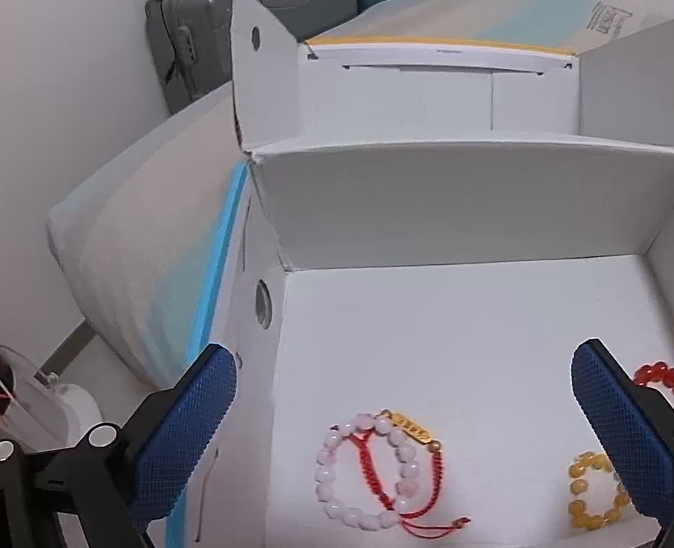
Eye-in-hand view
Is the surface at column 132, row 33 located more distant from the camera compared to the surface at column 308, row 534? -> Yes.
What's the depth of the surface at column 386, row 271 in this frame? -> ~13.1 inches.
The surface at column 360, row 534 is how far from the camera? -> ~8.7 inches.
